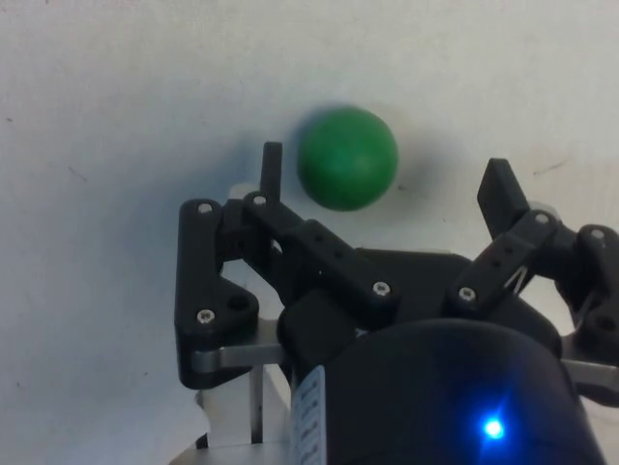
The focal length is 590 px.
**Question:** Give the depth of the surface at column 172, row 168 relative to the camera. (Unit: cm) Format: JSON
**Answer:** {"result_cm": 26.8}

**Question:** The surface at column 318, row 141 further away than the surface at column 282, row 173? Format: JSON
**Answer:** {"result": false}

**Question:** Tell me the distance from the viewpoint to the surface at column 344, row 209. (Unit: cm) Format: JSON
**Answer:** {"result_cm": 25.0}

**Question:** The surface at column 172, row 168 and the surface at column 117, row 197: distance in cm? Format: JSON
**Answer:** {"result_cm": 3.1}

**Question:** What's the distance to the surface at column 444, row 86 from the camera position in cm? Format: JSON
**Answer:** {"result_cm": 25.6}

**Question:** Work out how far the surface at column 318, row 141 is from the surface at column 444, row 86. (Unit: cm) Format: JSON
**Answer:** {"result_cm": 6.5}

